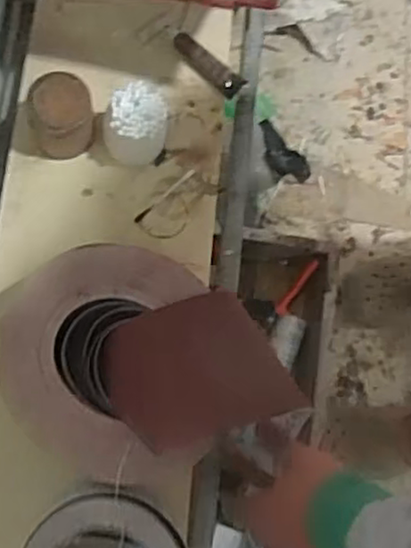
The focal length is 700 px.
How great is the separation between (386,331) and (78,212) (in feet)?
2.21

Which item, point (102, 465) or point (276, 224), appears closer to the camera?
point (102, 465)

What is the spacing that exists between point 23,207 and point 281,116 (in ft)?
2.31

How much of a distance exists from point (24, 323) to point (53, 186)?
16.1 cm

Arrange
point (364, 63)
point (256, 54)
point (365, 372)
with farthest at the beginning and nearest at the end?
1. point (364, 63)
2. point (365, 372)
3. point (256, 54)

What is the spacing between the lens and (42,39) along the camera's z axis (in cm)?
67.0

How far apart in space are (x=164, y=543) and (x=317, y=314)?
2.239 feet

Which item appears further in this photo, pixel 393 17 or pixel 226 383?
pixel 393 17

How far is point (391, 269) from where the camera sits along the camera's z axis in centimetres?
116.3

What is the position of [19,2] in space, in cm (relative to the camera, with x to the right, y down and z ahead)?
(-20.1, -29.4, 72.1)

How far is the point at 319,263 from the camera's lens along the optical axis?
1.08 m

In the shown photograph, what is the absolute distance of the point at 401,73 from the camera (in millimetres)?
1266

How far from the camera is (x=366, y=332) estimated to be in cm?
115.7

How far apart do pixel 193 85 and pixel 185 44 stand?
4.5 centimetres

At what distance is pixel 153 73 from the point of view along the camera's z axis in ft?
2.23

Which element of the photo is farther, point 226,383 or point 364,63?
point 364,63

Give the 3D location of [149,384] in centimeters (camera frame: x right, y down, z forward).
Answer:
(-4.1, 7.8, 51.4)

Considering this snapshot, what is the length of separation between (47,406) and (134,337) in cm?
8.1

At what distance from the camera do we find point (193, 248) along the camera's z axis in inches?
25.78

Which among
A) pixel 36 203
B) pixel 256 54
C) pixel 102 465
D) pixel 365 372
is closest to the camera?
pixel 102 465

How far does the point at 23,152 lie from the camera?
2.123 feet

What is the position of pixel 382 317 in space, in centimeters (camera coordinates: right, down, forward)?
(28.2, 6.6, 115.9)

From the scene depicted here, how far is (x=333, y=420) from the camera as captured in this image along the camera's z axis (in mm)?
1111
